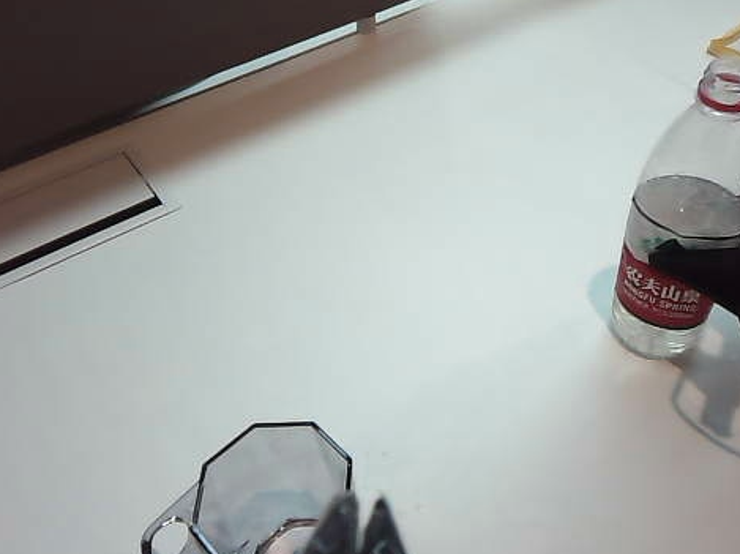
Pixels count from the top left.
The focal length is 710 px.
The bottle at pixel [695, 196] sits 37.1 centimetres from the gripper's fingertips.
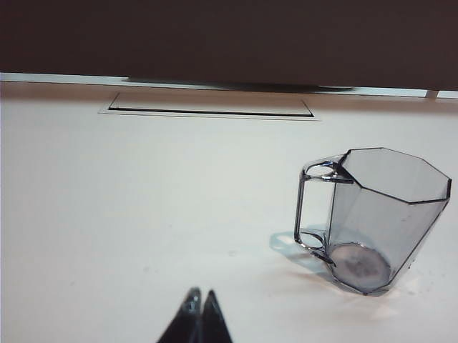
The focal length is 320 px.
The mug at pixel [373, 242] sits 18.6 centimetres from the gripper's fingertips.
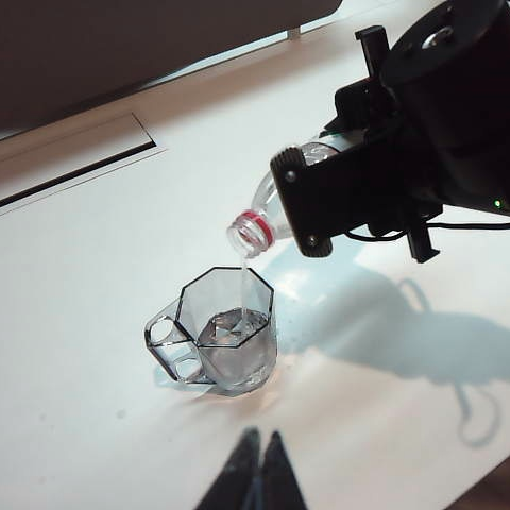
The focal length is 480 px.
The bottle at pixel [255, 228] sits 25.1 centimetres from the gripper's fingertips.
